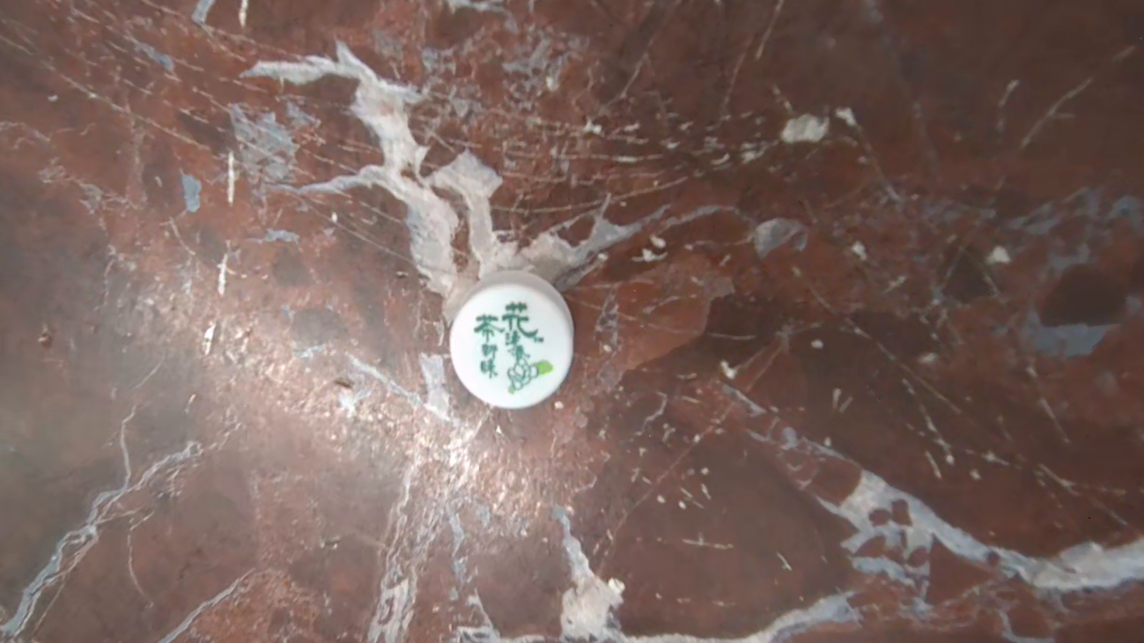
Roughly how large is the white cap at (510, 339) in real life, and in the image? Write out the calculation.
Real span ≈ 2.9 cm
Edge pixels: (449, 339), (572, 339)
Apparent span = 572 - 449 = 123 px
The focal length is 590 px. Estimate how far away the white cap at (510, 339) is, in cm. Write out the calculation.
Distance = focal length * real span / apparent span = 590 * 2.9 / 123 = 13.9 cm
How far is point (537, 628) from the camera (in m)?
0.177
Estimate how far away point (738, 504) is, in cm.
15.8
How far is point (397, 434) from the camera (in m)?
0.164
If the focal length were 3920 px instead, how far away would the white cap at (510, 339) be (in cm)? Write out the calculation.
Distance = focal length * real span / apparent span = 3920 * 2.9 / 123 = 92.4 cm
